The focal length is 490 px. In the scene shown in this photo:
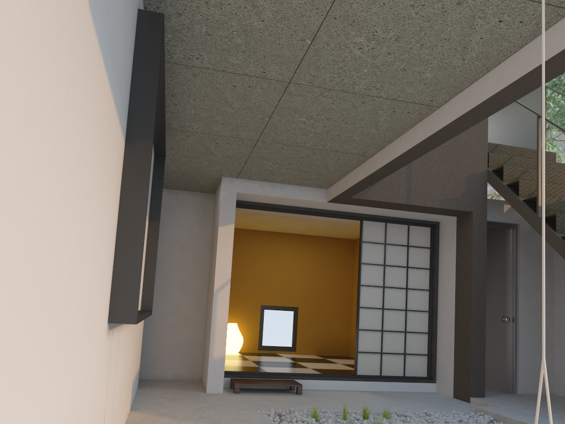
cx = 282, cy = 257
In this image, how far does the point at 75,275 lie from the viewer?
1.15 m

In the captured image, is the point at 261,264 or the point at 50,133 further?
the point at 261,264

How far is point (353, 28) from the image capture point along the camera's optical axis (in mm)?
2303

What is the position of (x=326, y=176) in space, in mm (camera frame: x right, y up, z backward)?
(439, 802, -4816)

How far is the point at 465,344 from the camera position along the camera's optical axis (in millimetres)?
5255

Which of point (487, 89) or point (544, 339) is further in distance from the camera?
point (487, 89)

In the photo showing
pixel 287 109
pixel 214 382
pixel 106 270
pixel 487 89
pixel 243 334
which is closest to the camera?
pixel 106 270

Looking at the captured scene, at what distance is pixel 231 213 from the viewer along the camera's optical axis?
16.5 feet

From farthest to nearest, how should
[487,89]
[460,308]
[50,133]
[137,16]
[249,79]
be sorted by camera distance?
[460,308] > [249,79] > [487,89] > [137,16] > [50,133]

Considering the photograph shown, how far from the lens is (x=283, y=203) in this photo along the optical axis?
5.47m

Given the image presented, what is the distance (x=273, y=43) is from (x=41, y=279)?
201 centimetres

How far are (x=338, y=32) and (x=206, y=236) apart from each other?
3.70 meters

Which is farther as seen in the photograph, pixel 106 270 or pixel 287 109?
pixel 287 109

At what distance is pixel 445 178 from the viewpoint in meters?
5.28

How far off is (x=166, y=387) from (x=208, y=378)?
1.64 ft

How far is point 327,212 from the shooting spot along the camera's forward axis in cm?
565

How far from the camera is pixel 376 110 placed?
3.20 meters

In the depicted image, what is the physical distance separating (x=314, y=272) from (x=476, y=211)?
359cm

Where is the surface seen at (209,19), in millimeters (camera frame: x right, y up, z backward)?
(-342, 1125, -2299)

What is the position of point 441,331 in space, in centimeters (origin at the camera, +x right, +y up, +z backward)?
(187, -86, -573)

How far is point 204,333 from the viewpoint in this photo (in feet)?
18.5

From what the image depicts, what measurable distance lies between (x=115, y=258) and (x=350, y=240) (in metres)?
7.05

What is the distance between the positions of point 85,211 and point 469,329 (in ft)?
15.7
